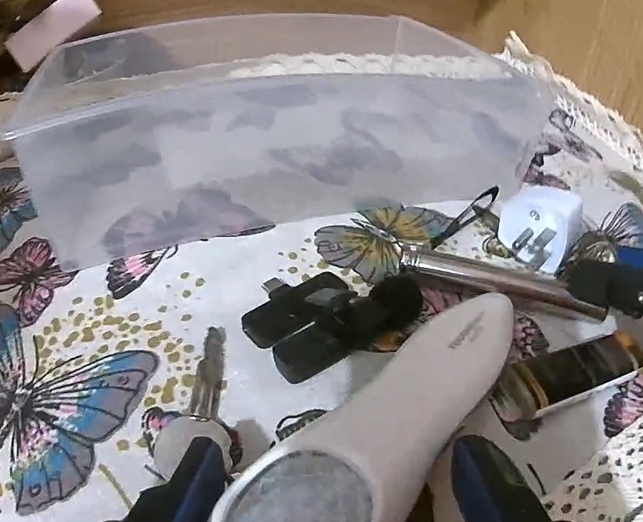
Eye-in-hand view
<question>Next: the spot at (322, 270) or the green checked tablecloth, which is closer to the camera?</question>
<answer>This image doesn't seem to have a green checked tablecloth in it.</answer>
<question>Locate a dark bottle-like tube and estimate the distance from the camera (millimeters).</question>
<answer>(577, 377), 143 millimetres</answer>
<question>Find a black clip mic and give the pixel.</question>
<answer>(334, 320)</answer>
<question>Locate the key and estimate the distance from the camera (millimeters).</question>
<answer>(205, 388), 141 millimetres</answer>
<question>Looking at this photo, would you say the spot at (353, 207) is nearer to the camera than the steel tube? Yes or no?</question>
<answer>No.</answer>
